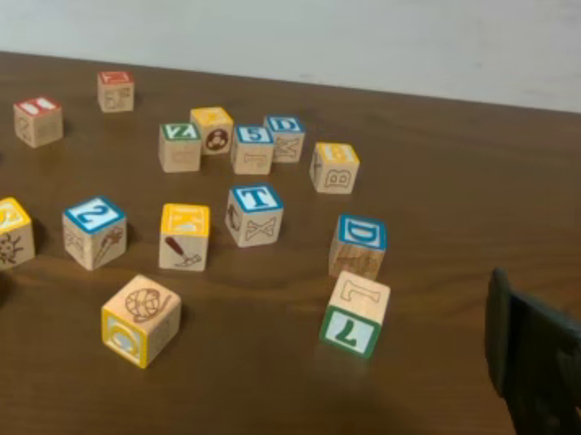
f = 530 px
What is the depth value of the wooden block at pixel (144, 308)?
approximately 0.272 m
I'm about to grab the wooden block at pixel (144, 308). How wide is it?
approximately 0.037 m
